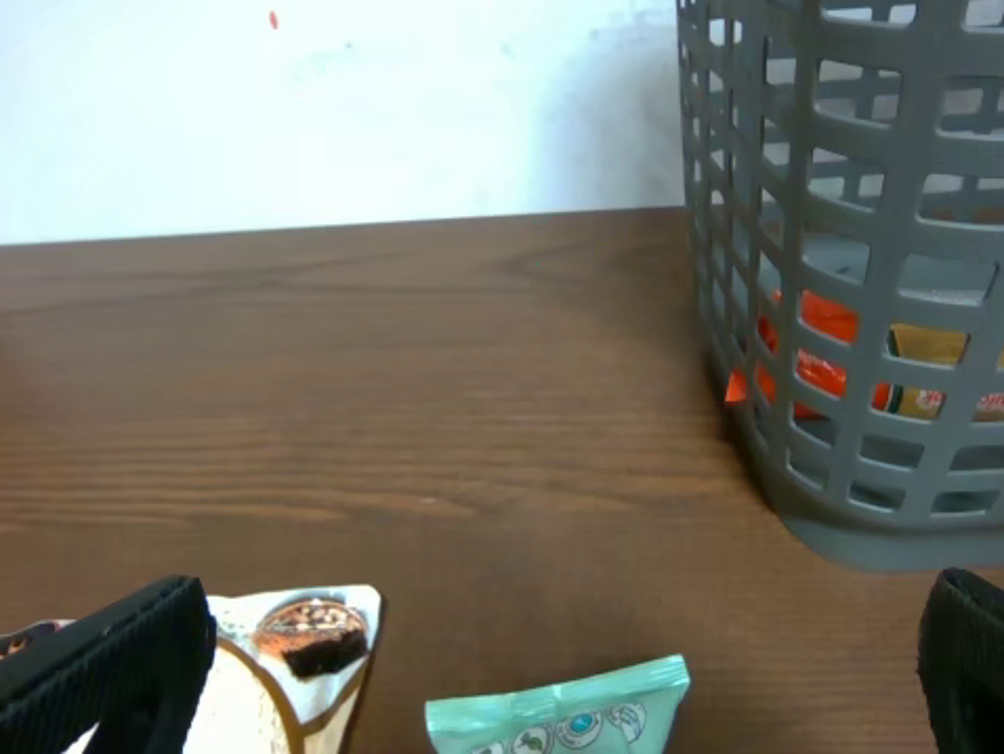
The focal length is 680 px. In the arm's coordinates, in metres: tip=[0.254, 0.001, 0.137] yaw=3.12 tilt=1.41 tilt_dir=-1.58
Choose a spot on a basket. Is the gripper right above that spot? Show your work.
Basket: pixel (939, 143)
Where the gripper would land: below the picture
Error right in the picture ~ 0.098 m
Error up in the picture ~ 0.105 m
Picture right, in the arm's axes = (cos(yaw), sin(yaw)) = (cos(3.12), sin(3.12)) = (-1.000, 0.022)
Picture up, in the arm's axes = (-sin(yaw), cos(yaw)) = (-0.022, -1.000)
Move = error right * picture right + error up * picture up = 0.098 * (-1.000, 0.022) + 0.105 * (-0.022, -1.000) = (-0.100, -0.103) m
Goal = tip + move = (0.254, 0.001) + (-0.100, -0.103) = (0.154, -0.102) m
Length of the move = sqrt((-0.100)**2 + (-0.103)**2) = 0.144 m
Lined up (within 0.02 m)? 0.144 >= 0.02, so no
